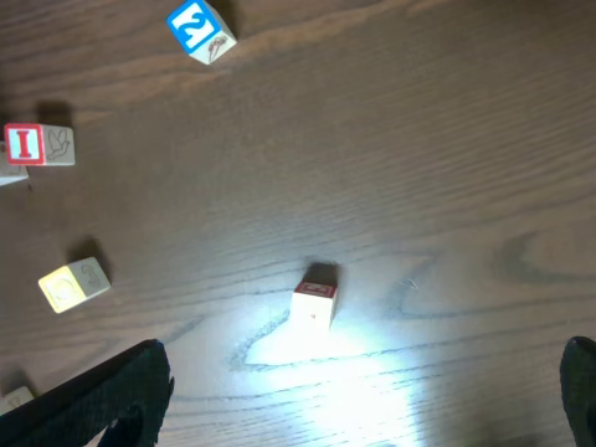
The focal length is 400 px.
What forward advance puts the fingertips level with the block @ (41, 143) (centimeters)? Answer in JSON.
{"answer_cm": 21.7}

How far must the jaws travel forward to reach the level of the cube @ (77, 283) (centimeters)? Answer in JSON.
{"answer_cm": 18.7}

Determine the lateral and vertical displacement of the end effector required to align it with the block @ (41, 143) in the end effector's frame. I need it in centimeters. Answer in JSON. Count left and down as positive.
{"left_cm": 23.5, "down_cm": -0.2}

